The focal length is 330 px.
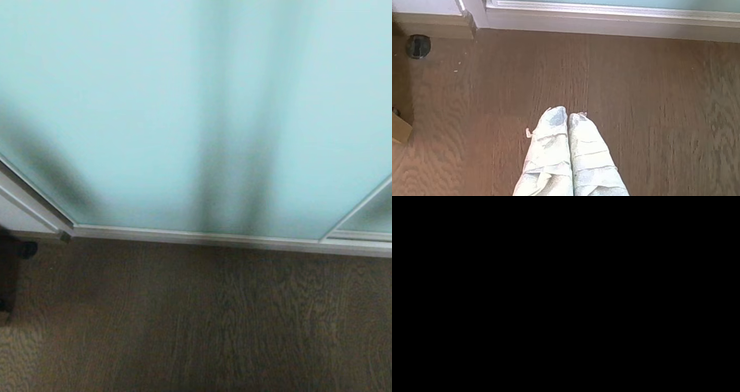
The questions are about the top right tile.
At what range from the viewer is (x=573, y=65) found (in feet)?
2.656

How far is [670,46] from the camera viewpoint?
0.842 metres

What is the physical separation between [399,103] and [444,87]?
112 millimetres

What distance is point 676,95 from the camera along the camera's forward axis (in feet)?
2.609

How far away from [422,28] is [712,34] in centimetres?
68.6

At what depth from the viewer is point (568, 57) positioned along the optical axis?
817 mm

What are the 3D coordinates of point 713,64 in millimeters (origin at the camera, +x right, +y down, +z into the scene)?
(343, -74, 829)

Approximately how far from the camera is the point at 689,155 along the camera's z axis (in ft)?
2.447

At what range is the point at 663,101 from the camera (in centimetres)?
78.9

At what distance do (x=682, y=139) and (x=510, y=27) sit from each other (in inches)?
18.95

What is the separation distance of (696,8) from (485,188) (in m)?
0.599

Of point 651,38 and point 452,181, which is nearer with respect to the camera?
point 452,181

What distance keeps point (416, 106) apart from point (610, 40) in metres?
0.488

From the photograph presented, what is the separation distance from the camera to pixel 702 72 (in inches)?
32.31

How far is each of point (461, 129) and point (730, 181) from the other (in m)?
0.597

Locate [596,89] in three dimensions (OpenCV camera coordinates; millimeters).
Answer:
(69, -18, 790)

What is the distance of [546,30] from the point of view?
2.741 ft

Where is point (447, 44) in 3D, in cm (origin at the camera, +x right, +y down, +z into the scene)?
(-29.4, -13.1, 81.1)

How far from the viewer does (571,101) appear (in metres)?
0.774
